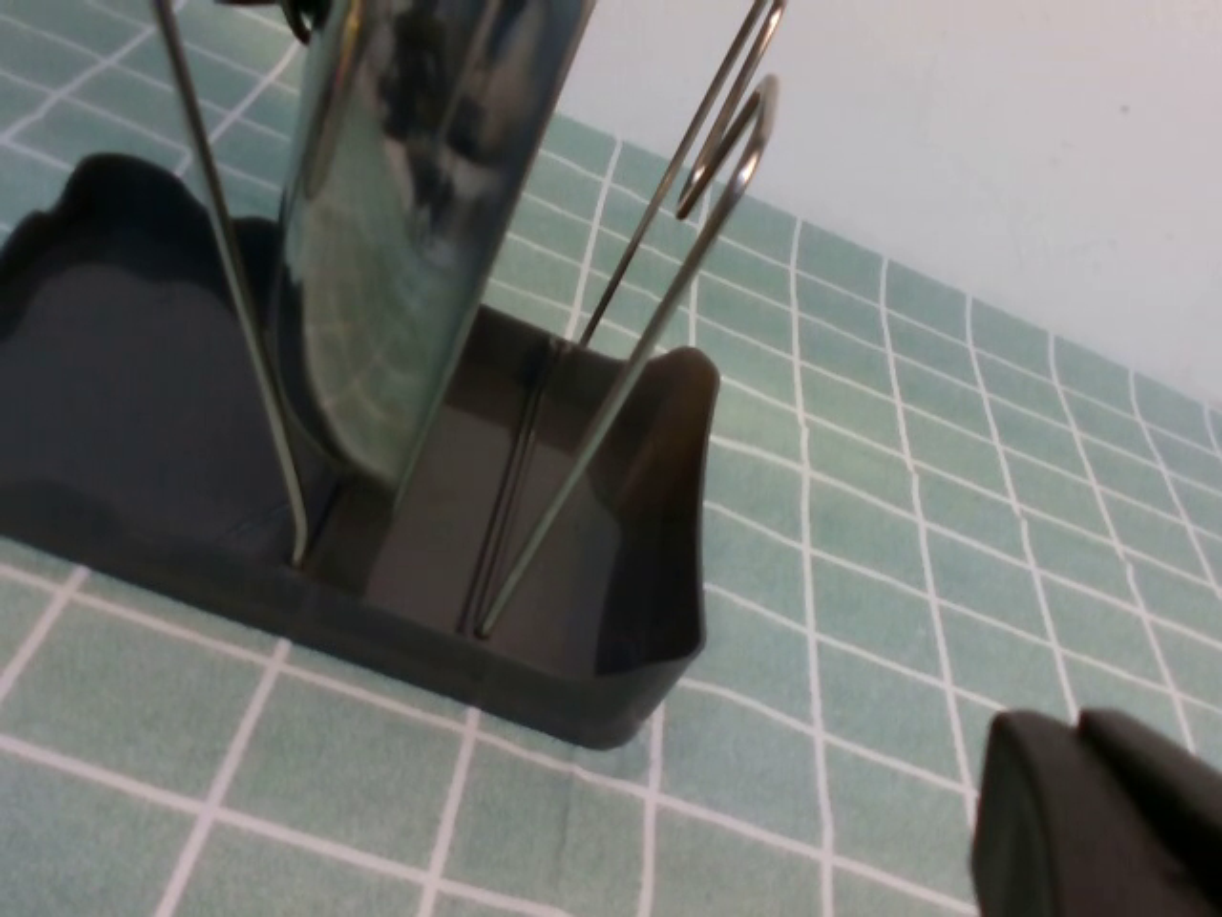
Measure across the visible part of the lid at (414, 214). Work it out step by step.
Real span ≈ 3.7 cm
Opposite edges: (292, 167), (499, 247)
Apparent span = √((499 − 292)² + (247 − 167)²) = 222 px
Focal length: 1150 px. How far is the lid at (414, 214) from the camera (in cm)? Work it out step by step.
Distance from the camera = focal length × real span ÷ apparent span = 1150 × 3.7 ÷ 222 = 19.2 cm
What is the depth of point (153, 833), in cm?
23.8
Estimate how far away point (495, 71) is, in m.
0.17
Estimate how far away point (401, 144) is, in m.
0.18
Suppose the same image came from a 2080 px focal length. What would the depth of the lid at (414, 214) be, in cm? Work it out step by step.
Distance from the camera = focal length × real span ÷ apparent span = 2080 × 3.7 ÷ 222 = 34.7 cm
